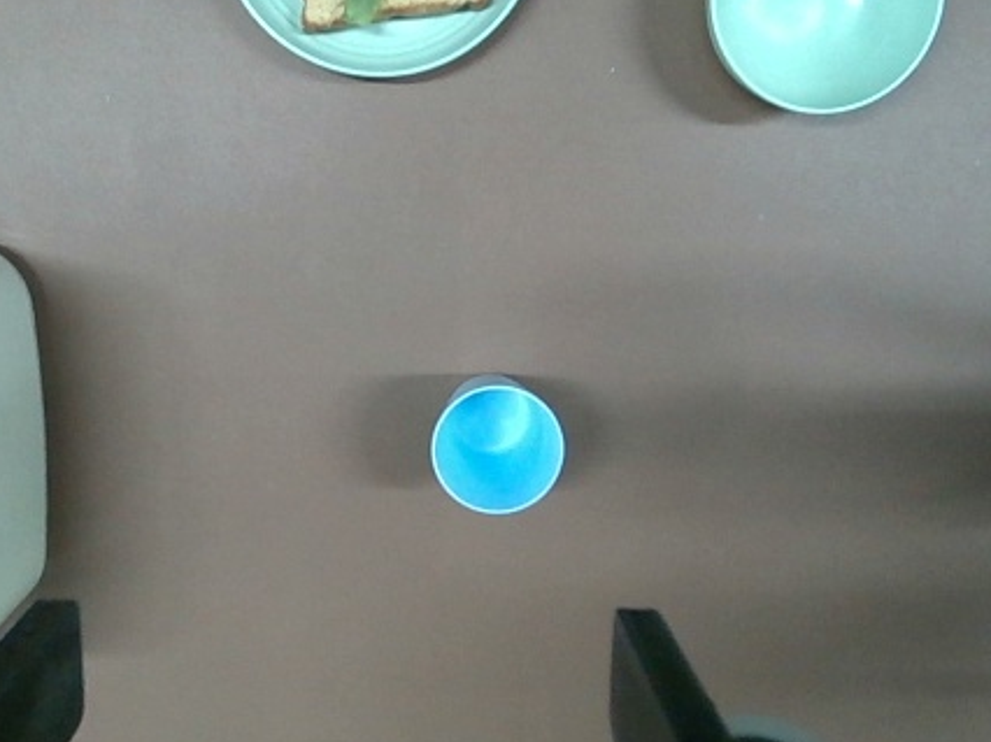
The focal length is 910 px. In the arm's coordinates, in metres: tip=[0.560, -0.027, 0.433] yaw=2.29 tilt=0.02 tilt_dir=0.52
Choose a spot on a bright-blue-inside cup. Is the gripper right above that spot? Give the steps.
Bright-blue-inside cup: at (498, 440)
Spot straight below the gripper: (393, 339)
Gap right in the image: about 0.069 m
Gap up in the image: about -0.067 m
Image right, in the arm's axes = (cos(yaw), sin(yaw)) = (cos(2.29), sin(2.29)) = (-0.659, 0.752)
Image up, in the arm's axes = (-sin(yaw), cos(yaw)) = (-0.752, -0.659)
Move = gap right * image right + gap up * image up = 0.069 * (-0.659, 0.752) + (-0.067) * (-0.752, -0.659) = (0.005, 0.096) m
Goal = tip + move = (0.560, -0.027) + (0.005, 0.096) = (0.565, 0.069) m
Distance to move = sqrt(0.005^2 + 0.096^2) = 0.096 m
Lined up (within 0.02 m)? 0.096 >= 0.02, so no
